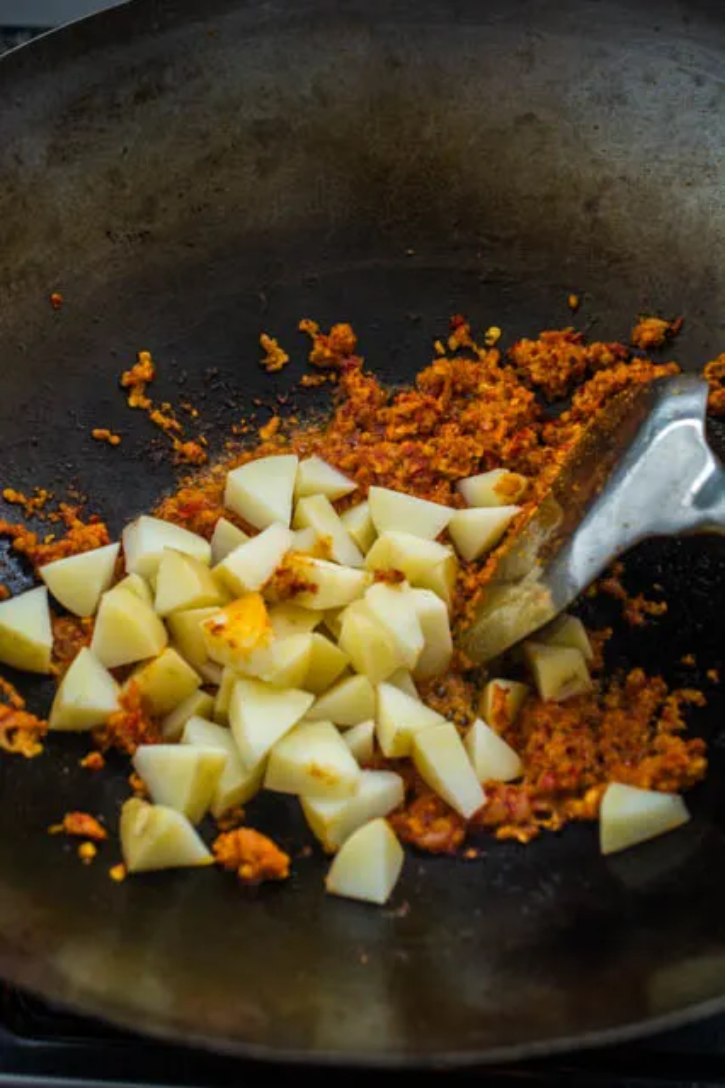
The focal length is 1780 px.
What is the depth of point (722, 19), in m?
0.560
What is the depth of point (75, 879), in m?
0.452
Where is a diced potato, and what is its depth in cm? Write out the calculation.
Pixel: (353, 807)
Edges: (312, 831), (402, 780)
Size in pixels = sqrt((402 - 312)**2 + (831 - 780)**2) = 103 px
Real size ~ 2.7 cm
Distance = focal length * real size / size in pixels = 1780 * 2.7 / 103 = 46.7 cm
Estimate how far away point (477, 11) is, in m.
0.574
